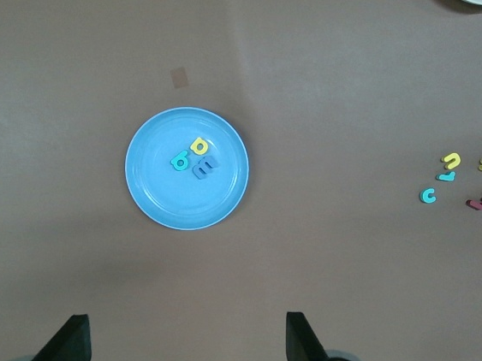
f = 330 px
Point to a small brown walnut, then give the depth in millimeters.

I don't see any small brown walnut in this image.

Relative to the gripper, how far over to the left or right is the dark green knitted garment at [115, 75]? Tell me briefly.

I can't answer that: there isn't a dark green knitted garment in the photo.

